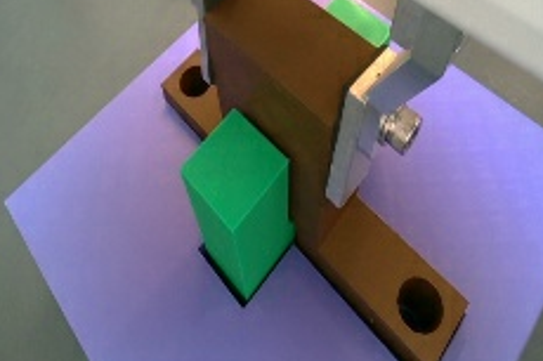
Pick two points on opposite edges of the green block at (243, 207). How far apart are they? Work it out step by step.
True size ≈ 5.9 cm
Endpoints: (191, 156), (285, 249)
Size in the image = √((285 − 191)² + (249 − 156)²) = 132 px
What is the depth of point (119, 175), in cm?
20.9
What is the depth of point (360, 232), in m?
0.18
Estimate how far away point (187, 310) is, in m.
0.18
